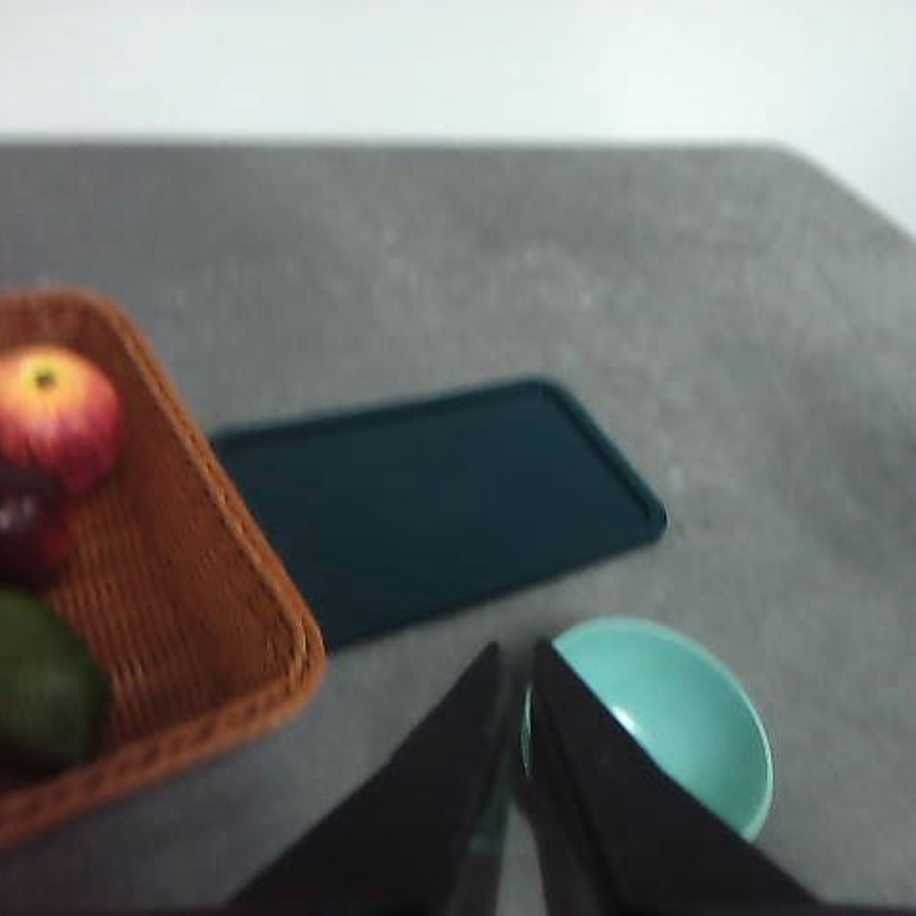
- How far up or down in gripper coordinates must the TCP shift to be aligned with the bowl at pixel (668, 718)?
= down 212 mm
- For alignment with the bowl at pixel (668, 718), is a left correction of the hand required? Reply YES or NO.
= NO
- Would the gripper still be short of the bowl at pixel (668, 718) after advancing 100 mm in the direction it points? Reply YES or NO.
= YES
